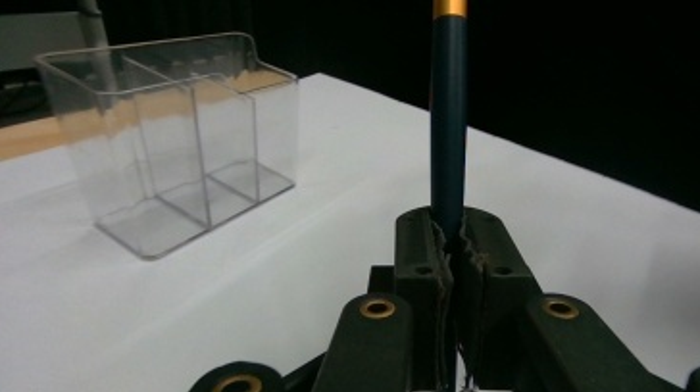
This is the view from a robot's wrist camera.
- So how far away from us is the handle in this picture, in millimeters?
- 79 millimetres
- How much is the width of the organizer, in millimeters?
- 136 millimetres
- How far off is the organizer at (172, 135) from the handle at (447, 123), in millimeters?
- 196 millimetres
- Please tell me the depth of the organizer as seen from the camera. Use millimeters.
- 221 millimetres
